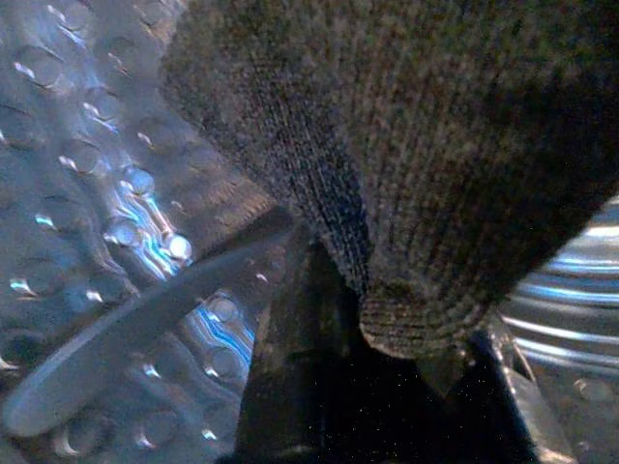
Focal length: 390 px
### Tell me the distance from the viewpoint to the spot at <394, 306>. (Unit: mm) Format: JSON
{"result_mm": 58}

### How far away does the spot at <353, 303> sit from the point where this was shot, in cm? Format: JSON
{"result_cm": 6.0}

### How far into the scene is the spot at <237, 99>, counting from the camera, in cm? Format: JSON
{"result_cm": 6.4}

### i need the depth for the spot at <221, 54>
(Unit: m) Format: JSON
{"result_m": 0.063}

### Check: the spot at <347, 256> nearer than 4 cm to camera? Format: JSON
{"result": false}

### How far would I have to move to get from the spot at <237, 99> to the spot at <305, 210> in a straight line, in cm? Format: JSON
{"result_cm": 2.1}

